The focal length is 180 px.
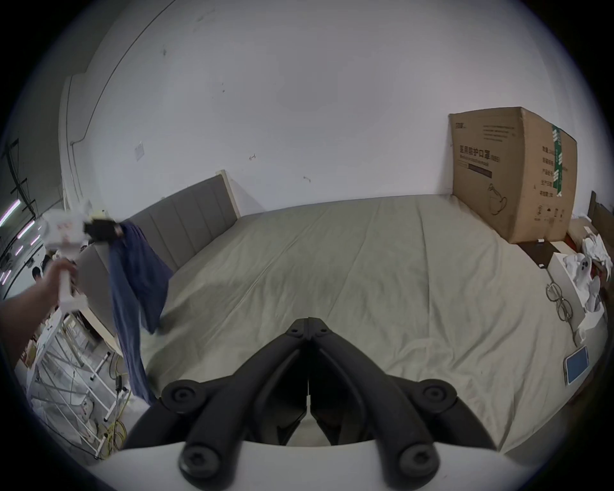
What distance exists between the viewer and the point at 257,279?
57.3cm

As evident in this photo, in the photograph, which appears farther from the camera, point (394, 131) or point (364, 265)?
point (394, 131)

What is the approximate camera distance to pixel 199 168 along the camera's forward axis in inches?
47.96

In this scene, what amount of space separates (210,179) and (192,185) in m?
0.159

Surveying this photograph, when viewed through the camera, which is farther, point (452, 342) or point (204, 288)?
point (204, 288)

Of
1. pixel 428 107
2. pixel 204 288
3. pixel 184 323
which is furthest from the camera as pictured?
pixel 428 107

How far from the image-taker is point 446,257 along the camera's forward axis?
0.445 metres

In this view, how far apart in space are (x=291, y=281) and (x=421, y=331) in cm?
36.9

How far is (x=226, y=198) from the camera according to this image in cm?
118.9

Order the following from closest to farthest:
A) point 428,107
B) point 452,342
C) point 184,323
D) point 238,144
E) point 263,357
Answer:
point 263,357 → point 452,342 → point 184,323 → point 428,107 → point 238,144

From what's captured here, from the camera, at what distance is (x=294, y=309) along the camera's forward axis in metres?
0.430

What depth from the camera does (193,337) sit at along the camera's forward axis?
396 mm

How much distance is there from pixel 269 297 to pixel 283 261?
170 mm

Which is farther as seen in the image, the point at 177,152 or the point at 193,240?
the point at 177,152

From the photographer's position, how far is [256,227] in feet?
3.336

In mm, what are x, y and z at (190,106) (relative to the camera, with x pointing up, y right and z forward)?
(1077, -899, 933)

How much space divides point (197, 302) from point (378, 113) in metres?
1.226

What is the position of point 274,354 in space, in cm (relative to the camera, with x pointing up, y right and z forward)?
(-4.9, -1.5, 7.2)

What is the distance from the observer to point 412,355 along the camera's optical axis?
257mm

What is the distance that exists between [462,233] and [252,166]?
4.045 ft

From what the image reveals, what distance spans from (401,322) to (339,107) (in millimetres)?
1051

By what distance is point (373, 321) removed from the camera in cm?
34.9

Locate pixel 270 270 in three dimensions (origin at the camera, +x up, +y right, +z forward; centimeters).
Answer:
(-8.3, -12.3, 60.2)
